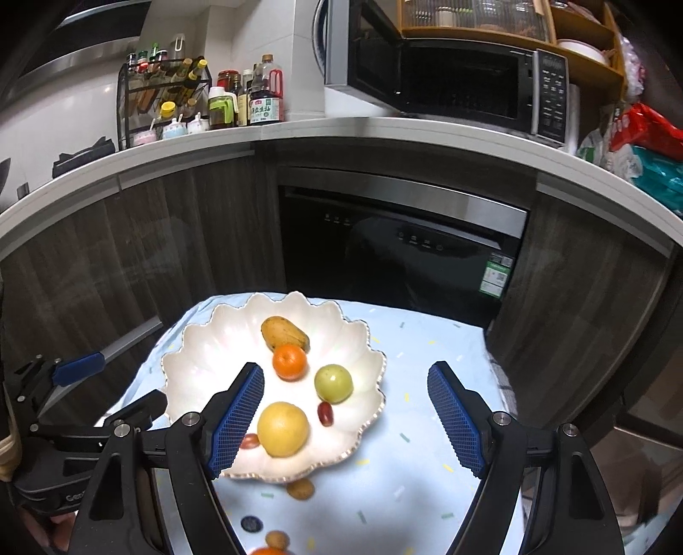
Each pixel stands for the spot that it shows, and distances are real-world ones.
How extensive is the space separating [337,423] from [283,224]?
0.560 metres

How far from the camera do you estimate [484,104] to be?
1.433 ft

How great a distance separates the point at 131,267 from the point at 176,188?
0.197 metres

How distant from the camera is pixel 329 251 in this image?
0.645 meters

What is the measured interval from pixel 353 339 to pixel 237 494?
0.248 m

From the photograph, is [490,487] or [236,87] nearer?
[490,487]

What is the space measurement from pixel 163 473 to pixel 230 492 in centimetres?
9.1

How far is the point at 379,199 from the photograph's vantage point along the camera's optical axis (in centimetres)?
49.4

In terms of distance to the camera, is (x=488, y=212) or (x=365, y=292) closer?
(x=488, y=212)

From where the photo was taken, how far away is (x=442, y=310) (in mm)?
533

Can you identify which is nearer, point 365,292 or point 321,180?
point 321,180

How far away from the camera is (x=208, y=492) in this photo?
4.5cm

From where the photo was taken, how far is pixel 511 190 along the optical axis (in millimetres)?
340

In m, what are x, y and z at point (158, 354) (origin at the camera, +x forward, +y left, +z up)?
(0.347, 0.309, -0.098)

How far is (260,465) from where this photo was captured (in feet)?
0.750

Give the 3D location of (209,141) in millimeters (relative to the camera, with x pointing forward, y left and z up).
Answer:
(451, 297, 336)

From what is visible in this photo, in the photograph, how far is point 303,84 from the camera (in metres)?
0.622
